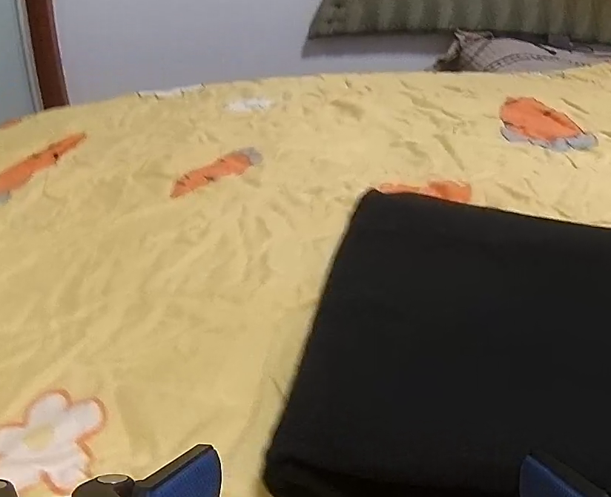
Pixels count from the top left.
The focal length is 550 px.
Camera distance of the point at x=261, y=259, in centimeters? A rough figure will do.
Maybe 34 centimeters.

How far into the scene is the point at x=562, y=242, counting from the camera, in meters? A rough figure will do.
Roughly 0.28 meters from the viewpoint.

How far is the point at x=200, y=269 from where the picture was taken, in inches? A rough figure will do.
Looks like 13 inches.

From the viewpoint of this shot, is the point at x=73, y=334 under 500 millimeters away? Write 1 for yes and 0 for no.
1

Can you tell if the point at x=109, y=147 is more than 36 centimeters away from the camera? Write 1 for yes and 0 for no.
1

